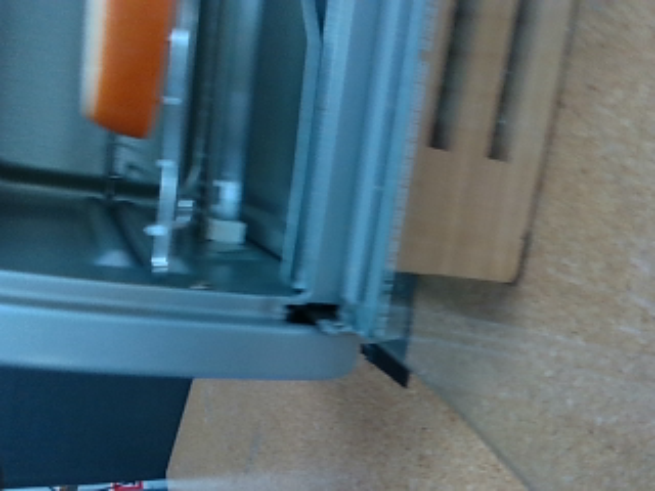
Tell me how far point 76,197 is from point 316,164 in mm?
227

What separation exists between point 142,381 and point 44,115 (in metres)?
0.404

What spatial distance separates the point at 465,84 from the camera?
21.3cm

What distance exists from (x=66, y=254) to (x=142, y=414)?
0.563 m

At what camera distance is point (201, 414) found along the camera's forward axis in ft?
2.174

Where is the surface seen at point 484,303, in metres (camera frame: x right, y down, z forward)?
(0.060, 0.024, 0.257)

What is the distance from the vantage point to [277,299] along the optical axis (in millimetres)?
206

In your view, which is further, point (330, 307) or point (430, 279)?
point (430, 279)

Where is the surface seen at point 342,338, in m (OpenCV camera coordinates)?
(0.002, 0.031, 0.209)

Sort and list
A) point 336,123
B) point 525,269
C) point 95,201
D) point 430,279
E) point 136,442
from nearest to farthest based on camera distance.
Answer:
point 336,123 → point 525,269 → point 430,279 → point 95,201 → point 136,442

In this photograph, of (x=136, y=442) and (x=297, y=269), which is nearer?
(x=297, y=269)

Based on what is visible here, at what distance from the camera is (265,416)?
0.489 m

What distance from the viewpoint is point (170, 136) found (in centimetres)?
18.5

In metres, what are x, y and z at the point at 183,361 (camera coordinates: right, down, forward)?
(-0.047, 0.036, 0.191)

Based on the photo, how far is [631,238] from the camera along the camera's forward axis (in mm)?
195

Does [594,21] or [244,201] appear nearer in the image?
[594,21]

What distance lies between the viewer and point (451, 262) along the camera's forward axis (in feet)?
0.741

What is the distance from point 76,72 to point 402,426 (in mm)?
283

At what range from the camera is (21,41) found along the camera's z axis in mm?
373

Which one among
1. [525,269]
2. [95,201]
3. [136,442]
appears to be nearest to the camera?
[525,269]

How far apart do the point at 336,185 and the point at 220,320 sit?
5.7cm

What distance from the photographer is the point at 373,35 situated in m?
0.200

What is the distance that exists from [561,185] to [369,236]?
7.3cm
